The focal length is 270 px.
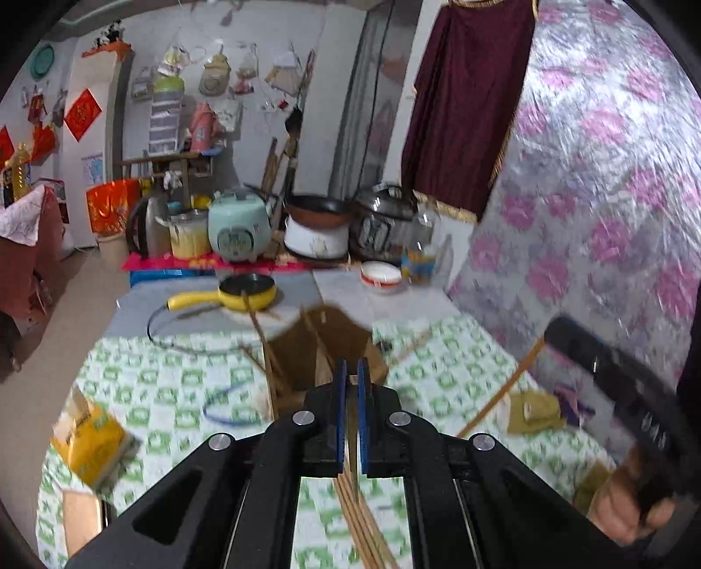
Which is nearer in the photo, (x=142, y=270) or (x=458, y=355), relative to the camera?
(x=458, y=355)

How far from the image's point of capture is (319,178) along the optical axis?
213.4 centimetres

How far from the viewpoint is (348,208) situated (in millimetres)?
924

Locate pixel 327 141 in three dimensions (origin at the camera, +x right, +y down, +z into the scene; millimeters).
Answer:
(-198, -1298, 1957)

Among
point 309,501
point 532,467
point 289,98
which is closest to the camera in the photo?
point 309,501

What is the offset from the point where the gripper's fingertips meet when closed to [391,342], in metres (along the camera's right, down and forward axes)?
(0.085, 0.061, 0.444)

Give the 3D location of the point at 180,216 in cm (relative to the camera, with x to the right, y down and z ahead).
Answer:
(-56.5, -27.3, 73.1)

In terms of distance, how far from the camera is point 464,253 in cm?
86.8

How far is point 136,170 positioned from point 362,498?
2.475 metres

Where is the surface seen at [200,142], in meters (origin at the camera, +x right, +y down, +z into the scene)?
(-1.076, -1.103, 1.453)

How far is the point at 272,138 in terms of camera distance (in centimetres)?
194.3

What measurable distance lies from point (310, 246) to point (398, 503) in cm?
75.7

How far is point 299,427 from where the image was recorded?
0.255ft

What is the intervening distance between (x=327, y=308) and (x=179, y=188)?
1865 millimetres

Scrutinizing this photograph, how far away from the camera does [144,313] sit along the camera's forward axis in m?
0.543

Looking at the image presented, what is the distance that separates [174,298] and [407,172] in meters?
0.966

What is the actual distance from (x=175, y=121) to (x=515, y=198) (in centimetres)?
208.1

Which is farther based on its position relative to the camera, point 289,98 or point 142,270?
point 289,98

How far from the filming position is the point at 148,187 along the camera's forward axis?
1465mm

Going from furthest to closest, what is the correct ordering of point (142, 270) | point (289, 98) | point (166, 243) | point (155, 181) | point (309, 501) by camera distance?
point (289, 98)
point (155, 181)
point (166, 243)
point (142, 270)
point (309, 501)

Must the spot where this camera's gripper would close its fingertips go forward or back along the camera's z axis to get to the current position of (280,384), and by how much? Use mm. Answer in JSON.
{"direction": "forward", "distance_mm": 147}

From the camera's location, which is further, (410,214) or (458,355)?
(410,214)

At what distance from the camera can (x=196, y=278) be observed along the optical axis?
2.436ft

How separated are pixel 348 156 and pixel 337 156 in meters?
0.100

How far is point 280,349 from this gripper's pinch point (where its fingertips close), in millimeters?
206

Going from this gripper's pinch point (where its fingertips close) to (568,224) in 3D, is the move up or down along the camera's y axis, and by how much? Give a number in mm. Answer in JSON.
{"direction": "up", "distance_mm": 210}

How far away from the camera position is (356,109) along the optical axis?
1.897 m
